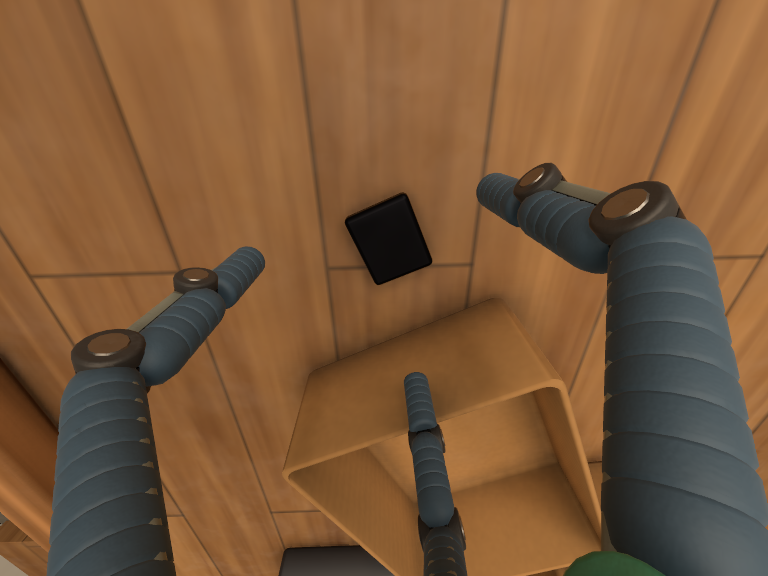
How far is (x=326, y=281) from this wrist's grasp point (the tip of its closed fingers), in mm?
100

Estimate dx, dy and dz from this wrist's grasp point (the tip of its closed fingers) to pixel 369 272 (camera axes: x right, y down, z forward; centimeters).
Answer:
(-1.2, -1.2, 7.2)

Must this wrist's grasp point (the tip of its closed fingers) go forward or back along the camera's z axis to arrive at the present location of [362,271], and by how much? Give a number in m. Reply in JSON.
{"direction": "forward", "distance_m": 0.083}

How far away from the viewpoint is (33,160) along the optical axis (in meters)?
0.205

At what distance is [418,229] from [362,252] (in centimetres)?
4.5

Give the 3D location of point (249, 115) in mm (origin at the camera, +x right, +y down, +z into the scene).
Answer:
(-87, -111, 195)

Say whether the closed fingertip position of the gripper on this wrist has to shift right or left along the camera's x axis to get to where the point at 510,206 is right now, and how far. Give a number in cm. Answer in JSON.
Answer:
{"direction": "right", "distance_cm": 4.5}

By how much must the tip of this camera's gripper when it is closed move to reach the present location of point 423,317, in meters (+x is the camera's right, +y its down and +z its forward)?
(0.035, 0.027, 0.106)

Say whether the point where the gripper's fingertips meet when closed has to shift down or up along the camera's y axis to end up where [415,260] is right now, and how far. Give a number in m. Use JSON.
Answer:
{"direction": "up", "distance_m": 0.021}

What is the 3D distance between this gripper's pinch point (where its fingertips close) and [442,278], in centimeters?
10.0

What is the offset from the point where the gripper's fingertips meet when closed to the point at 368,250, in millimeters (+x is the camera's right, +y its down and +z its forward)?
(-13, -28, 61)

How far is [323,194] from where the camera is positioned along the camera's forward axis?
0.721 ft

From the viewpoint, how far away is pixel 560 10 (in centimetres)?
17.4

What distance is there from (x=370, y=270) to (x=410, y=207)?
0.057 m

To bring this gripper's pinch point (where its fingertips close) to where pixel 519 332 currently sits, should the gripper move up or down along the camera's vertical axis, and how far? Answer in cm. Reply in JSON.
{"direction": "down", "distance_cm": 3.2}

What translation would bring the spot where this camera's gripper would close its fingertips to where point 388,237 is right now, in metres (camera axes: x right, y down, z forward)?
(0.002, -0.037, 0.057)

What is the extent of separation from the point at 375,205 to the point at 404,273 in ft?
0.187

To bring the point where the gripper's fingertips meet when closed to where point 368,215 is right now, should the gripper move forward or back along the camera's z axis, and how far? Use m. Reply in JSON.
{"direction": "forward", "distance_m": 0.049}

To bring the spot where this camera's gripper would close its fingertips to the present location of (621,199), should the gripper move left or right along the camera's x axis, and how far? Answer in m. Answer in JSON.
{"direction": "right", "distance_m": 0.051}

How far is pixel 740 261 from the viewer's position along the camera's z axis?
0.253 metres
